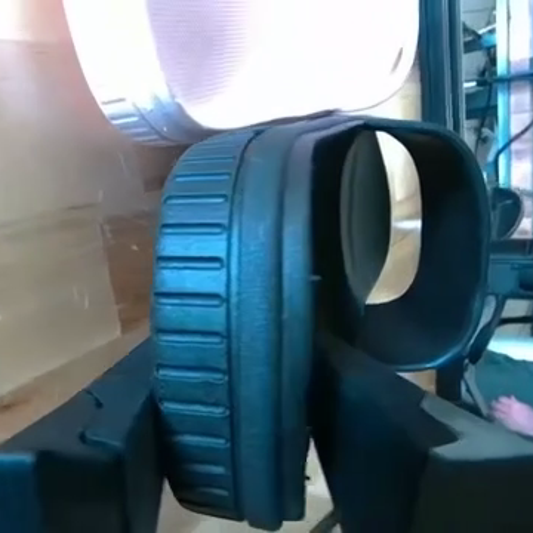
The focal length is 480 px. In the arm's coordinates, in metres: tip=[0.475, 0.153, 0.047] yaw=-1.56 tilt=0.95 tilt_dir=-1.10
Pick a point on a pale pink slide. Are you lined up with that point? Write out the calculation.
Pale pink slide: at (245, 61)
Going straight down, the gripper lands at: (83, 335)
Error right in the image: about 0.047 m
Error up in the image: about 0.093 m
Image right, in the arm's axes = (cos(yaw), sin(yaw)) = (cos(-1.56), sin(-1.56)) = (0.011, -1.000)
Image up, in the arm's axes = (-sin(yaw), cos(yaw)) = (1.000, 0.011)
Move = error right * image right + error up * image up = 0.047 * (0.011, -1.000) + 0.093 * (1.000, 0.011) = (0.094, -0.046) m
New position = tip + move = (0.475, 0.153) + (0.094, -0.046) = (0.569, 0.107) m
Length of the move = sqrt(0.094^2 + (-0.046)^2) = 0.105 m
Lined up (within 0.02 m)? 0.105 >= 0.02, so no
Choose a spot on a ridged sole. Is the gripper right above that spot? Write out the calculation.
Ridged sole: at (178, 446)
Going straight down, the gripper lands at: (83, 335)
Error right in the image: about -0.030 m (as if seen from straight overhead; perspective puts the point's pixel right of the landing spot)
Error up in the image: about -0.012 m
Image right, in the arm's axes = (cos(yaw), sin(yaw)) = (cos(-1.56), sin(-1.56)) = (0.011, -1.000)
Image up, in the arm's axes = (-sin(yaw), cos(yaw)) = (1.000, 0.011)
Move = error right * image right + error up * image up = -0.030 * (0.011, -1.000) + (-0.012) * (1.000, 0.011) = (-0.012, 0.030) m
New position = tip + move = (0.475, 0.153) + (-0.012, 0.030) = (0.463, 0.183) m
Length of the move = sqrt((-0.012)^2 + 0.030^2) = 0.032 m
Lined up (within 0.02 m)? 0.032 >= 0.02, so no
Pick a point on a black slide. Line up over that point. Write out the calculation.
Black slide: at (230, 326)
Going straight down, the gripper lands at: (83, 335)
Error right in the image: about -0.027 m (as if seen from straight overhead; perspective puts the point's pixel right of the landing spot)
Error up in the image: about 0.009 m
Image right, in the arm's axes = (cos(yaw), sin(yaw)) = (cos(-1.56), sin(-1.56)) = (0.011, -1.000)
Image up, in the arm's axes = (-sin(yaw), cos(yaw)) = (1.000, 0.011)
Move = error right * image right + error up * image up = -0.027 * (0.011, -1.000) + 0.009 * (1.000, 0.011) = (0.009, 0.027) m
New position = tip + move = (0.475, 0.153) + (0.009, 0.027) = (0.484, 0.180) m
Length of the move = sqrt(0.009^2 + 0.027^2) = 0.028 m
Lined up before the move (within 0.02 m)? 0.028 >= 0.02, so no
